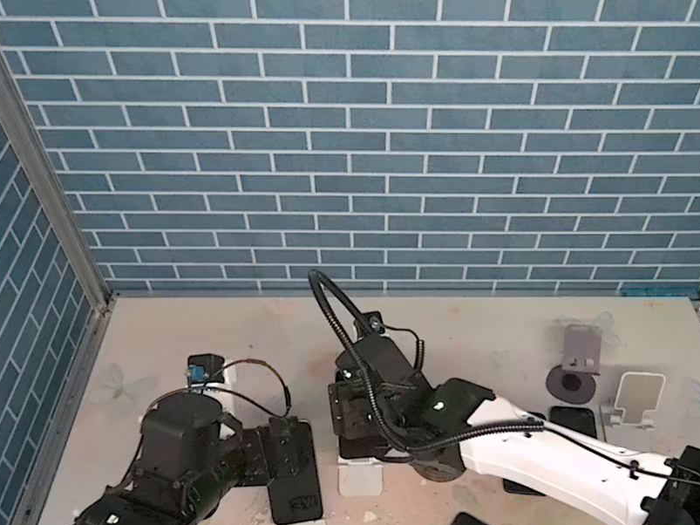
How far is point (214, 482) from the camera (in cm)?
62.4
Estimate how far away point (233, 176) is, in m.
1.081
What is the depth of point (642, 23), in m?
0.887
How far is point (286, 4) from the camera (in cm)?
86.8
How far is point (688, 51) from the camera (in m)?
0.925
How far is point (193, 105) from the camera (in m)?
0.981
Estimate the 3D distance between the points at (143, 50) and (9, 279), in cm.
39.9
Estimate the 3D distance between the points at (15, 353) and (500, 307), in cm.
83.7
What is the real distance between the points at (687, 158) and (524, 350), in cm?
41.5
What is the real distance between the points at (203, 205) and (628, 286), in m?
0.831
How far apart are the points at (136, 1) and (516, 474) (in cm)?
79.1
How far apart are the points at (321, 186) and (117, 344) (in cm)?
47.7
